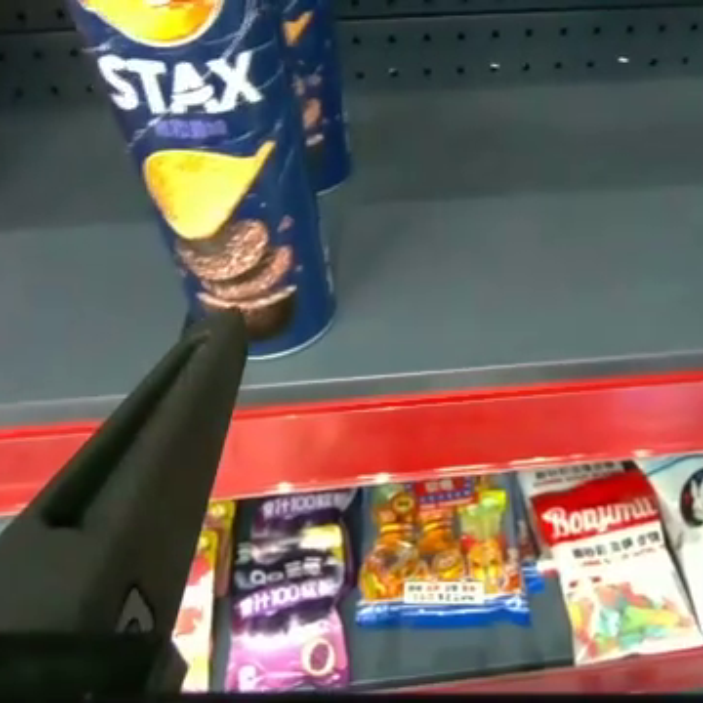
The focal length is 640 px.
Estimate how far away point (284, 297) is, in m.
0.265
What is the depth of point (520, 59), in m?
0.471
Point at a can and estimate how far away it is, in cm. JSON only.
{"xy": [188, 55], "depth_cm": 19.3}
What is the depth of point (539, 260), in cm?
33.4
